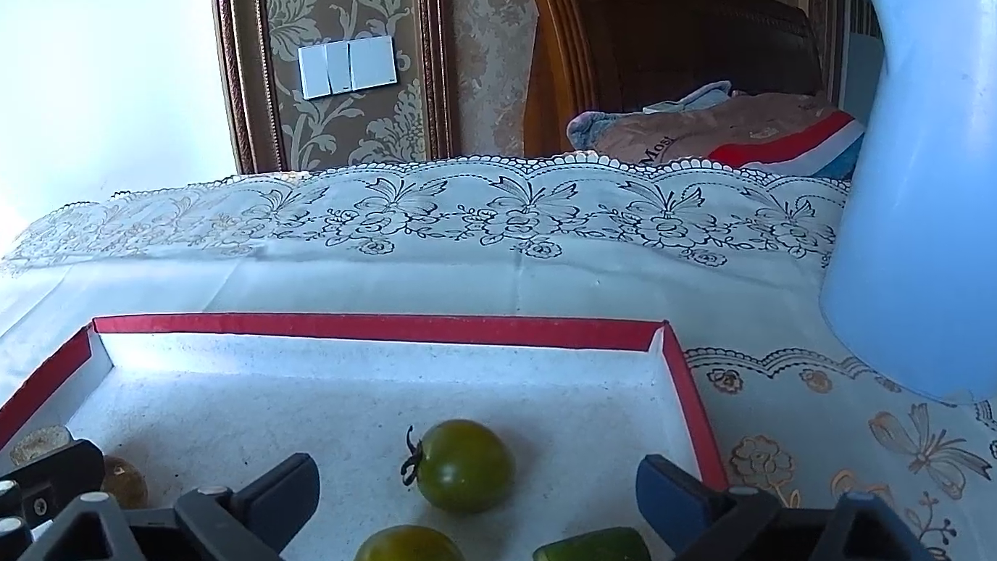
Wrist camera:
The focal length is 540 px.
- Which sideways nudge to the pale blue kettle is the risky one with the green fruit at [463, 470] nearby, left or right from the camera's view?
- Left
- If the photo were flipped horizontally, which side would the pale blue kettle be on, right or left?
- Left
